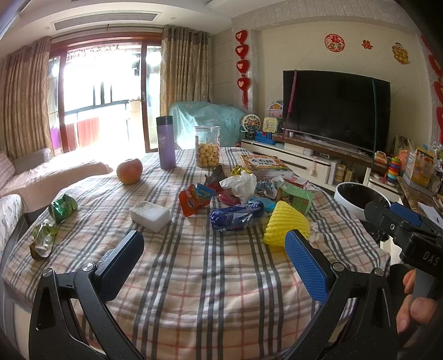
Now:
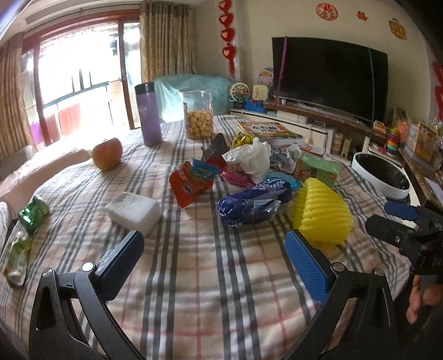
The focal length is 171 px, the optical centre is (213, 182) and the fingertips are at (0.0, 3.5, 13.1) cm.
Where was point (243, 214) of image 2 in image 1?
[226, 222]
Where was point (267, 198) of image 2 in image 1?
[244, 213]
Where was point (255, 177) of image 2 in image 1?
[241, 199]
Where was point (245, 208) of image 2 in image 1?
[227, 218]
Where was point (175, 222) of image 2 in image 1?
[180, 226]
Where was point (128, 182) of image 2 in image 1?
[147, 195]
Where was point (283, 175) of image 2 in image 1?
[265, 199]
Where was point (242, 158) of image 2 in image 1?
[232, 185]
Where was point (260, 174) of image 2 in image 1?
[244, 197]
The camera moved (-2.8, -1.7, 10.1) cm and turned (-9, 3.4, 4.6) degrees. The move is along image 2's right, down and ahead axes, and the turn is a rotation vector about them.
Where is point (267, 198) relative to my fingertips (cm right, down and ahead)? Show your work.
Match in image 1: (244, 213)
Lens distortion: small
Corrected for the turn = (244, 213) rotated by (9, -3.4, -4.6) degrees = (234, 184)
Disparity in x = 234 - 267 = -33 px
Pixels from centre = 234 - 213 = 21 px
Depth = (focal length * move right - pixels from centre * move ahead) / disparity = (171 * (-2.8) - 21 * 10.1) / (-33) = (-478.8 - 212.1) / (-33) = -690.9 / (-33) = 20.9 cm
Right of the camera: about 6.9 cm
Down from the camera: about 2.1 cm
From the fingertips = (right, down, depth) - fingertips = (6.9, 2.1, 20.9) - (0.0, 3.5, 13.1) = (6.9, -1.4, 7.8) cm
If I closed now, would that point be between the fingertips? no
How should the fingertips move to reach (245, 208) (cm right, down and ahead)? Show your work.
Match in image 1: (227, 218)
Lens distortion: small
Corrected for the turn = (227, 218) rotated by (9, -3.4, -4.6) degrees = (218, 190)
Disparity in x = 218 - 245 = -27 px
Pixels from centre = 218 - 213 = 5 px
Depth = (focal length * move right - pixels from centre * move ahead) / disparity = (171 * (-2.8) - 5 * 10.1) / (-27) = (-478.8 - 50.5) / (-27) = -529.3 / (-27) = 19.6 cm
Right of the camera: about 3.8 cm
Down from the camera: about 3.1 cm
From the fingertips = (right, down, depth) - fingertips = (3.8, 3.1, 19.6) - (0.0, 3.5, 13.1) = (3.8, -0.4, 6.5) cm
If I closed now, would that point be between the fingertips? no
